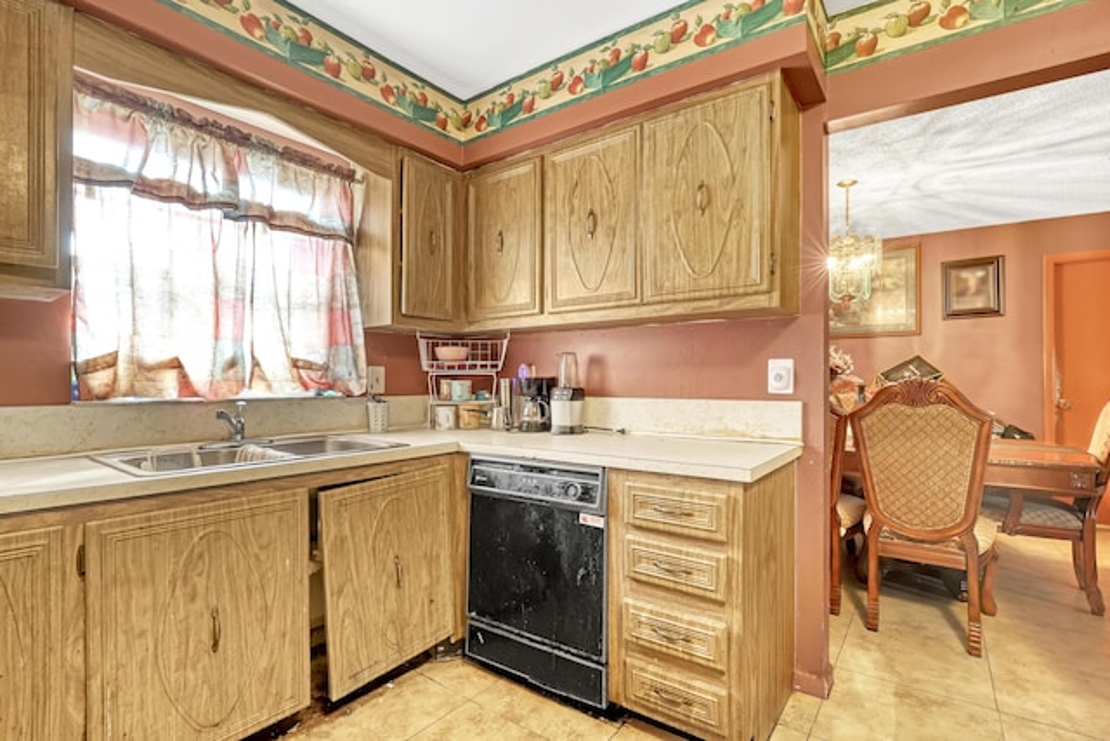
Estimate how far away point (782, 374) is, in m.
2.01
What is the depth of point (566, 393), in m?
2.34
